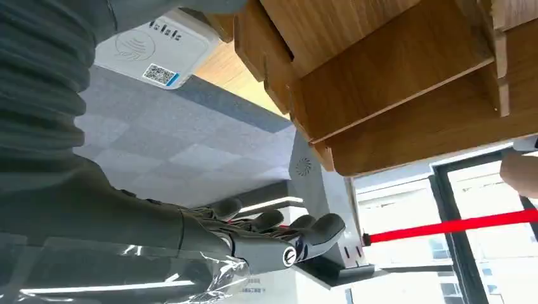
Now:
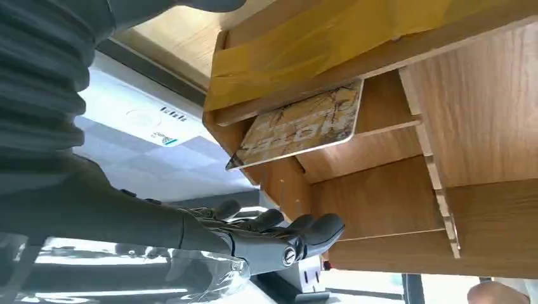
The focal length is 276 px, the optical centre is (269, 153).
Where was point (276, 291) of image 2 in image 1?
[318, 269]
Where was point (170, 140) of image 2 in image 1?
[172, 76]
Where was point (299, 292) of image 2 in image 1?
[342, 268]
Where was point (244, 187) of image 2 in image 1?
[268, 180]
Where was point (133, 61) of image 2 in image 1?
out of view
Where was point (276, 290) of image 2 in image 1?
[318, 269]
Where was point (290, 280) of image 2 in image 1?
[331, 258]
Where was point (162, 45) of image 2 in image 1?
out of view
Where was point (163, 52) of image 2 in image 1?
out of view
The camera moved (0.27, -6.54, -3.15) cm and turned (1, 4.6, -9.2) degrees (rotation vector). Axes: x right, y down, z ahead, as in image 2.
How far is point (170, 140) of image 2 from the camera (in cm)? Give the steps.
In image 1: (172, 76)
Lens distortion: small
With the camera's turn undone = (172, 76) rotated by (-1, -4.6, 9.2) degrees = (161, 62)
Disparity in y = 62 - 140 = -78 px
Pixels from centre = 62 - 153 = -91 px
Depth = (focal length * move down - pixels from centre * move ahead) / disparity = (276 * (-6.54) - (-91) * (-3.15)) / (-78) = (-1805.04 - 286.65) / (-78) = -2091.69 / (-78) = 26.8 cm
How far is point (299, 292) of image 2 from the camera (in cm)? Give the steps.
In image 1: (342, 268)
Lens distortion: small
With the camera's turn undone = (342, 268) rotated by (-1, -4.6, 9.2) degrees = (300, 280)
Disparity in y = 280 - 292 = -12 px
Pixels from centre = 280 - 153 = 127 px
Depth = (focal length * move down - pixels from centre * move ahead) / disparity = (276 * (-6.54) - 127 * (-3.15)) / (-12) = (-1805.04 - (-400.05)) / (-12) = -1404.99 / (-12) = 117.1 cm
